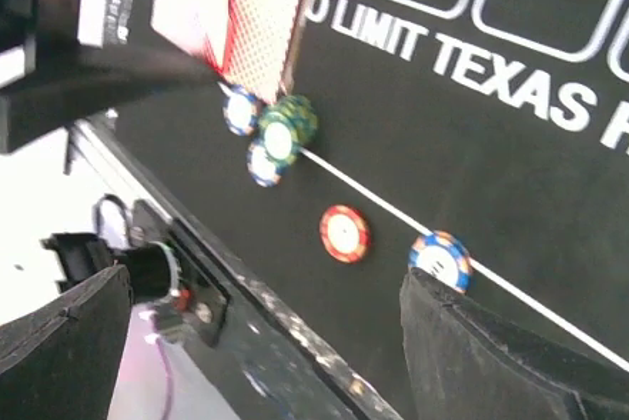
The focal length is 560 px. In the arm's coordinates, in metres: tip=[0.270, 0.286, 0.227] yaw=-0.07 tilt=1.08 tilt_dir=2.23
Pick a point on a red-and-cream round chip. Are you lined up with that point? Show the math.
Red-and-cream round chip: pixel (343, 227)
Spot straight below the gripper: (590, 206)
Gap right in the image ≈ -0.161 m
Gap up in the image ≈ -0.033 m
Image right, in the arm's axes = (cos(yaw), sin(yaw)) = (cos(-0.07), sin(-0.07)) = (0.998, -0.070)
Image up, in the arm's axes = (-sin(yaw), cos(yaw)) = (0.070, 0.998)
Move = gap right * image right + gap up * image up = -0.161 * (0.998, -0.070) + (-0.033) * (0.070, 0.998) = (-0.163, -0.022) m
Target = tip + move = (0.270, 0.286) + (-0.163, -0.022) = (0.107, 0.264) m
Distance to move = sqrt((-0.163)^2 + (-0.022)^2) = 0.164 m
Lined up (within 0.02 m)? 0.164 >= 0.02, so no
